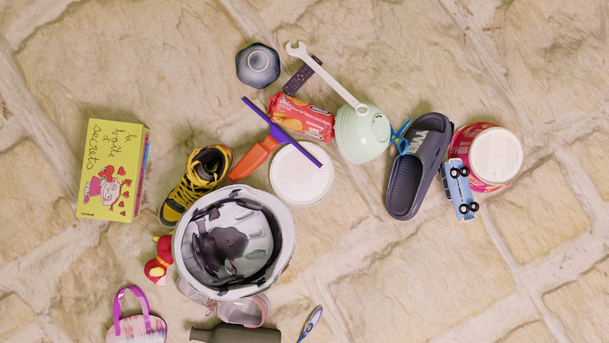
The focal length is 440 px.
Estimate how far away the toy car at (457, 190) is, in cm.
101.6
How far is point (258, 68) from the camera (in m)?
0.993
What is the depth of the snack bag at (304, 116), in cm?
101.9
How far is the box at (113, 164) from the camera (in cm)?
98.3
